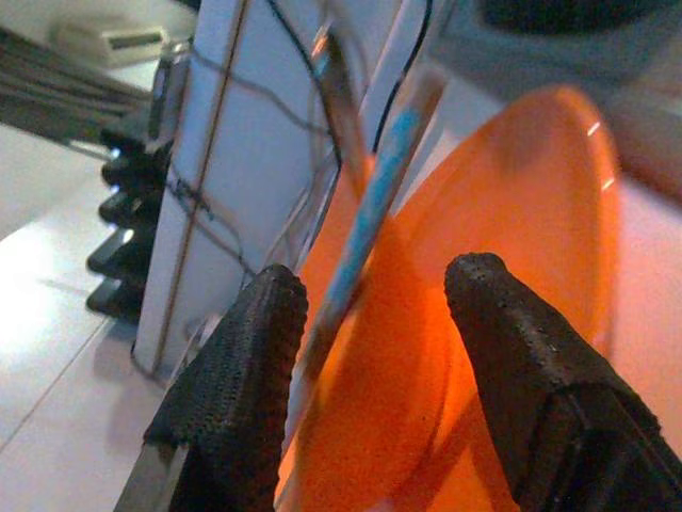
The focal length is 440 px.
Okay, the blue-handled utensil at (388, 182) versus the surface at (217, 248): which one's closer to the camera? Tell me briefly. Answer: The blue-handled utensil at (388, 182), I think.
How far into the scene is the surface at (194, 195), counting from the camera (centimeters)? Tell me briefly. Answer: Estimated at 54.2 centimeters.
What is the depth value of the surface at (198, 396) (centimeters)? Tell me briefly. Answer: It's about 6.5 centimeters away.
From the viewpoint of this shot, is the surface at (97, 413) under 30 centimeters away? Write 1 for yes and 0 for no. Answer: 0
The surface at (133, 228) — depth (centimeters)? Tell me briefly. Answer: Depth: 66.1 centimeters.
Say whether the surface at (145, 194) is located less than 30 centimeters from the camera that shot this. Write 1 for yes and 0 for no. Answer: 0
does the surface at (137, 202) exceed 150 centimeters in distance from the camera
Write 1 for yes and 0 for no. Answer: 0
